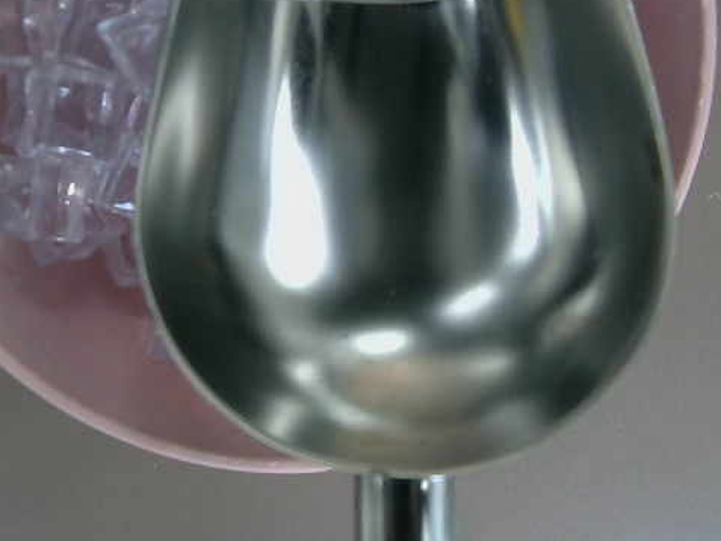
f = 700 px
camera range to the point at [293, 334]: 13.3 centimetres
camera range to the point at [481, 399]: 13.2 centimetres
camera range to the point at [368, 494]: 11.5 centimetres
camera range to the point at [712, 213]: 28.0 centimetres
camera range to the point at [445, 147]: 14.5 centimetres
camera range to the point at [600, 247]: 13.9 centimetres
